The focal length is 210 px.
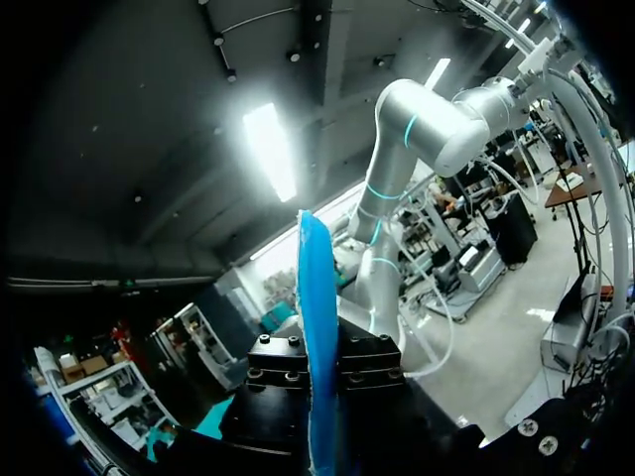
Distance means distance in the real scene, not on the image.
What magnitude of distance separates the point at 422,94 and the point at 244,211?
5380 mm

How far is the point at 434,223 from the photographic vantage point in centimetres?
193.5

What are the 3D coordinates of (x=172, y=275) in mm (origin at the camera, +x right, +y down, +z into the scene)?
(-3473, 661, 3728)

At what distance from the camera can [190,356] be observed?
3340 millimetres

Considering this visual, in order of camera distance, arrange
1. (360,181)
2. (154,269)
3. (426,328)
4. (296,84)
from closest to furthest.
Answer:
(426,328) → (296,84) → (154,269) → (360,181)

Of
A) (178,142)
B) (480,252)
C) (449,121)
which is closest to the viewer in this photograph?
(449,121)

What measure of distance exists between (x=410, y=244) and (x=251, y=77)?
3.842m

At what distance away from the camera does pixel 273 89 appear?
2.150 metres

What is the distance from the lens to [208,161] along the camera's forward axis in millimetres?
2507

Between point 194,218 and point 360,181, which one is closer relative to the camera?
point 194,218

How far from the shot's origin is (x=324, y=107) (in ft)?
8.962

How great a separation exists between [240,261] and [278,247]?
130.3cm

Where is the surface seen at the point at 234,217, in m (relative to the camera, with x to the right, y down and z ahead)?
(-2.368, -0.721, 4.977)

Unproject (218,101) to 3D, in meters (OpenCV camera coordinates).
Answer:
(-1.296, -1.728, 1.814)

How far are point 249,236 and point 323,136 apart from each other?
3898mm

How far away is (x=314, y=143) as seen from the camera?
3937 mm

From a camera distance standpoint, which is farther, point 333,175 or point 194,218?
point 333,175

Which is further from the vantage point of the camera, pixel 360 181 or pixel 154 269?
pixel 360 181

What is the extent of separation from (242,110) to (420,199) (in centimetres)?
245.7

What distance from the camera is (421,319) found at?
6.534 ft

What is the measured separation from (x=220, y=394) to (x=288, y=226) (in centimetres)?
494.2

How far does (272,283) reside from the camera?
6.339 metres

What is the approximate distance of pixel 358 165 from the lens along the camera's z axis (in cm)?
616.9
